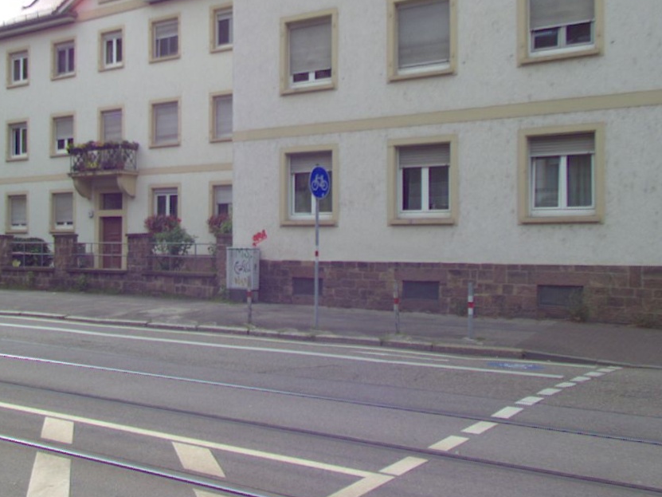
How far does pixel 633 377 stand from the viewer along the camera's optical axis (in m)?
11.0

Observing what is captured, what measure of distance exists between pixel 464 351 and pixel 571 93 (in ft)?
18.4

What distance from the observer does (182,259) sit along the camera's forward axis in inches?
951

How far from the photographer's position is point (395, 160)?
1737cm

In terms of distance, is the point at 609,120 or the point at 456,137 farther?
the point at 456,137

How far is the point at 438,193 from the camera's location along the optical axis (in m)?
17.5

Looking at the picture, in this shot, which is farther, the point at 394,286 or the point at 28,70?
the point at 28,70

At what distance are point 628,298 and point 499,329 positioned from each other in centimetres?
226

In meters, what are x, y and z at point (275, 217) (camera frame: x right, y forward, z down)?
(-1.34, 18.71, -0.71)

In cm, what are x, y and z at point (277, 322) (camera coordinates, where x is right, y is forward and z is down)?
(-113, 1631, 146)

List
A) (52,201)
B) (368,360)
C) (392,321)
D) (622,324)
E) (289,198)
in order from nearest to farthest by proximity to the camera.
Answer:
(368,360), (622,324), (392,321), (289,198), (52,201)

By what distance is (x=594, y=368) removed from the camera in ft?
40.4

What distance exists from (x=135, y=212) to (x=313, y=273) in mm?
12342

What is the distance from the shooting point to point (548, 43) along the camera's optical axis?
18866 mm

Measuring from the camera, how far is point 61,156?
30.4 meters

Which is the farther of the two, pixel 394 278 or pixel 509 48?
pixel 394 278

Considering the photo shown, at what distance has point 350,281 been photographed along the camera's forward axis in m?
17.7

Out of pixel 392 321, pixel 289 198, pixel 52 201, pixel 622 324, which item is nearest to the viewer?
pixel 622 324

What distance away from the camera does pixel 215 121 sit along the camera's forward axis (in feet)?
88.3

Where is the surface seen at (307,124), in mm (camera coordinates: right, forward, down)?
(-558, 18271, -2758)

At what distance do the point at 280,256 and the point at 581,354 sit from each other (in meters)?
7.59

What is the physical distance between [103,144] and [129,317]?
1432 centimetres

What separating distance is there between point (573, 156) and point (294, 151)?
5.94 meters
